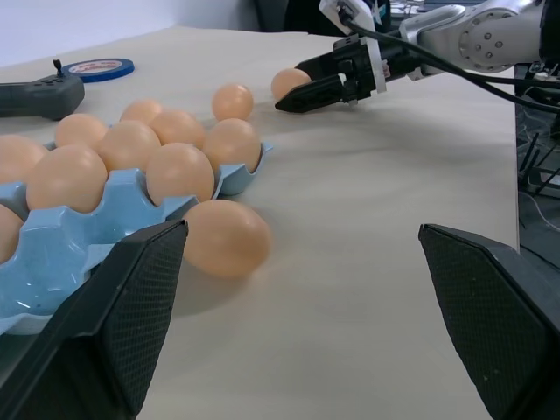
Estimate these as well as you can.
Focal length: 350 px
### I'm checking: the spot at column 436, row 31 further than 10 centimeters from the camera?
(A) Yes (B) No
(A) Yes

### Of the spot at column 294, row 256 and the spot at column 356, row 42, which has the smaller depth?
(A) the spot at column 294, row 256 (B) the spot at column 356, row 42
(A) the spot at column 294, row 256

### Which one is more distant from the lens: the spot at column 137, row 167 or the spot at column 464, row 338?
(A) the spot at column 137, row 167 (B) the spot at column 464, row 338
(A) the spot at column 137, row 167

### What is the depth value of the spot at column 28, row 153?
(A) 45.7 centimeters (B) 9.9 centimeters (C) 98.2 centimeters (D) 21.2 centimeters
(D) 21.2 centimeters

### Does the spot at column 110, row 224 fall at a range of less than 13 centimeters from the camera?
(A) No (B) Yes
(A) No

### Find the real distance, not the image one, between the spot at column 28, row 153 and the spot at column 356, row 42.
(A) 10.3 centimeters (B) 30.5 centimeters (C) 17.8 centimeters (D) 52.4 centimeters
(B) 30.5 centimeters

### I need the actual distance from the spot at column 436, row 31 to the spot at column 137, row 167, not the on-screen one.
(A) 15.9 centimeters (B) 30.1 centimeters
(B) 30.1 centimeters

